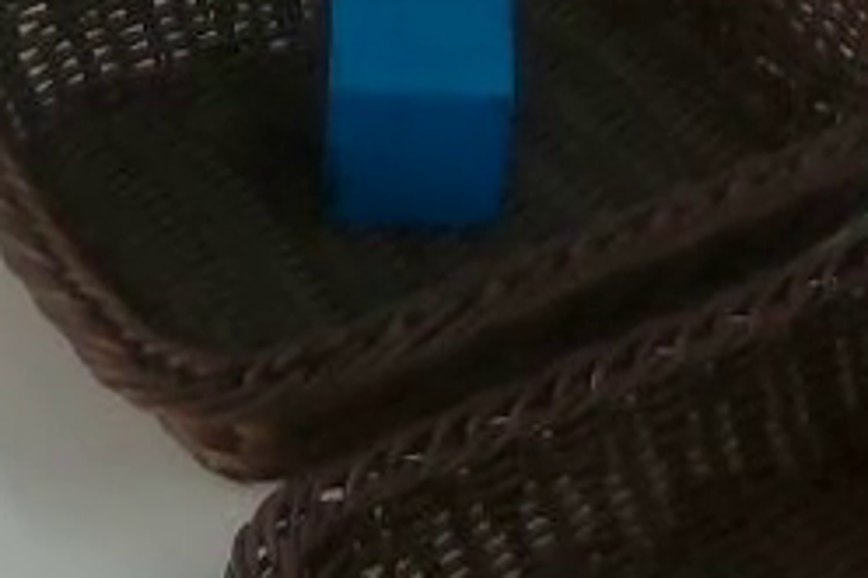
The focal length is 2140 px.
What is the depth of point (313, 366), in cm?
49.0
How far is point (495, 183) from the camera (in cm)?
57.9
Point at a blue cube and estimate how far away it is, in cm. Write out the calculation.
Pixel: (418, 40)
Endpoints: (327, 101), (512, 101)
Apparent size = 512 − 327 = 185 px
Actual size ≈ 4.8 cm
Distance = focal length × actual size ÷ apparent size = 2140 × 4.8 ÷ 185 = 55.5 cm
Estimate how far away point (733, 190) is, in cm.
53.9
